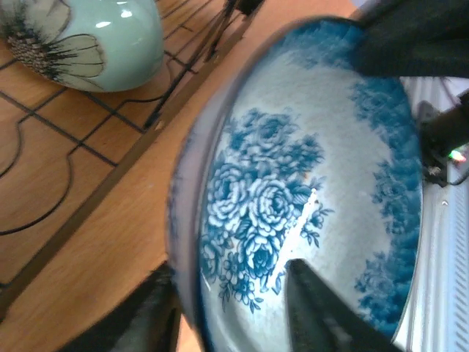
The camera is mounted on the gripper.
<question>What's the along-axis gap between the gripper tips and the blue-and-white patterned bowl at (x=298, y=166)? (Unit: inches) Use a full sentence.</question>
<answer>For the fingertips to be even with the blue-and-white patterned bowl at (x=298, y=166), the arm must advance 1.8 inches.</answer>
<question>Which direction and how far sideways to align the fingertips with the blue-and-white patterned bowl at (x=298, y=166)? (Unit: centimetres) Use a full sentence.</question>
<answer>The left/right gap between the gripper fingers and the blue-and-white patterned bowl at (x=298, y=166) measures 2.8 centimetres to the right.</answer>
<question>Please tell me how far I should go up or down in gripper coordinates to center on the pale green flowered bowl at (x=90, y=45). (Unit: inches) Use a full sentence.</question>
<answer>In gripper coordinates, the vertical correction needed to align with the pale green flowered bowl at (x=90, y=45) is 2.6 inches up.</answer>
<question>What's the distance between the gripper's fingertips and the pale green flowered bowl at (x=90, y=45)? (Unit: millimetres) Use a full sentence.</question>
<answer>Distance from the claw tips to the pale green flowered bowl at (x=90, y=45) is estimated at 178 millimetres.</answer>
